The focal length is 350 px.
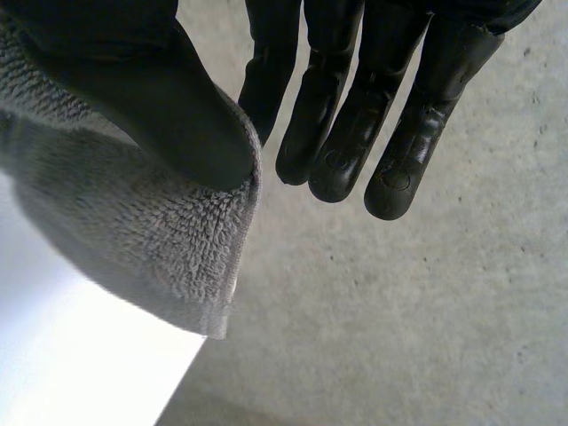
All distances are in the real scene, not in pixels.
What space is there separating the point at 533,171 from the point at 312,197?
0.38 m

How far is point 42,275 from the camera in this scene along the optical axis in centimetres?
33.9

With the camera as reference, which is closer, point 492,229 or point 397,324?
point 492,229

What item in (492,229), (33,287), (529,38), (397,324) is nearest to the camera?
(33,287)

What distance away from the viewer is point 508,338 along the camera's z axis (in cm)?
69.4

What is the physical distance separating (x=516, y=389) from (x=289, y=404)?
0.51m

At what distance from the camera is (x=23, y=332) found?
31.5 cm

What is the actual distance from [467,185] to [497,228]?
0.10 metres

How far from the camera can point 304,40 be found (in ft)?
1.92

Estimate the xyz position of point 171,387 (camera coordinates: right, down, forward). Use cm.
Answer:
(-15.3, 24.9, 48.8)

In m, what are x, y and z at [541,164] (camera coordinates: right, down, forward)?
(0.436, -0.076, 0.578)

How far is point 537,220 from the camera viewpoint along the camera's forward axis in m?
0.61

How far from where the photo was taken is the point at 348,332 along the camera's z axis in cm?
76.9

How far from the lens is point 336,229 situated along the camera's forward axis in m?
0.69

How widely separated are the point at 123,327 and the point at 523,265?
26.67 inches

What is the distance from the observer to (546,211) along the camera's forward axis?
601 mm

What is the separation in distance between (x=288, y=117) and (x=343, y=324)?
45.5 cm

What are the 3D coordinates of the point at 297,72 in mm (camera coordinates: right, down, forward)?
(29, -239, 606)

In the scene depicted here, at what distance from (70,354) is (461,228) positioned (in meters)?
0.63

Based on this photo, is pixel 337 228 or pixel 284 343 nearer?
pixel 337 228

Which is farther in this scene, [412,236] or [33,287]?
[412,236]

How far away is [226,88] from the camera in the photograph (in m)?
0.64

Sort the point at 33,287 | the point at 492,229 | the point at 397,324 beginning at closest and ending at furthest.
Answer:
1. the point at 33,287
2. the point at 492,229
3. the point at 397,324
